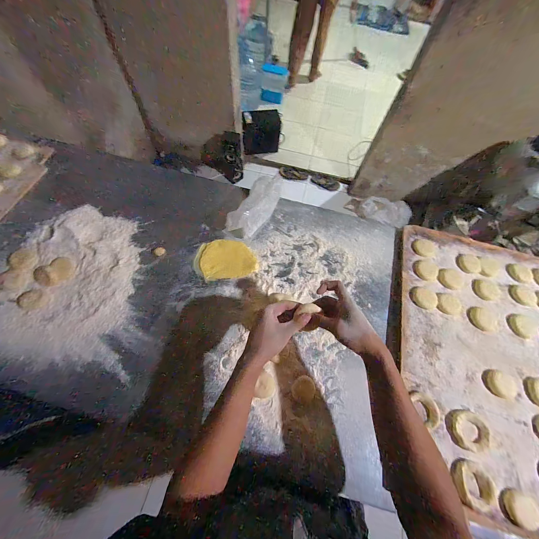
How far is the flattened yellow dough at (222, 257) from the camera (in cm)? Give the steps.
Endpoints: (193, 264), (257, 258)
True size ≈ 16.5 cm
Apparent size = √((257 - 193)² + (264 - 258)²) = 64 px
Focal length ≈ 230 px
Distance = focal length · true size / apparent size = 230 · 16.5 / 64 = 59.3 cm
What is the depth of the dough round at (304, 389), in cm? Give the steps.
Endpoints: (303, 375), (303, 403)
True size ≈ 6.1 cm
Apparent size = 403 - 375 = 28 px
Distance = focal length · true size / apparent size = 230 · 6.1 / 28 = 50.1 cm
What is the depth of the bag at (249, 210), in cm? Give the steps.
Endpoints: (280, 177), (231, 236)
True size ≈ 21.0 cm
Apparent size = √((280 - 231)² + (236 - 177)²) = 77 px
Distance = focal length · true size / apparent size = 230 · 21.0 / 77 = 62.7 cm
